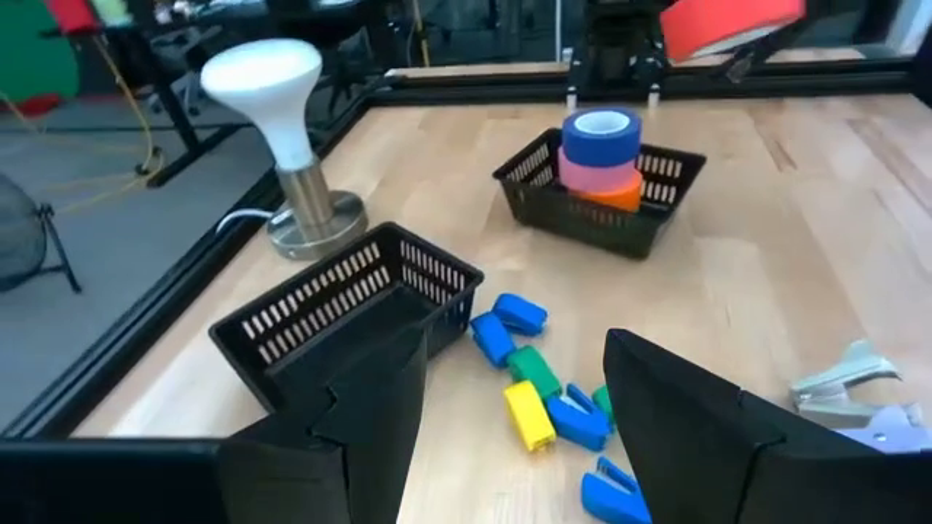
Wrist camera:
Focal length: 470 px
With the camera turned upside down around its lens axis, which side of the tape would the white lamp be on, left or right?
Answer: right
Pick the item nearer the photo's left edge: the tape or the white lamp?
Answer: the white lamp
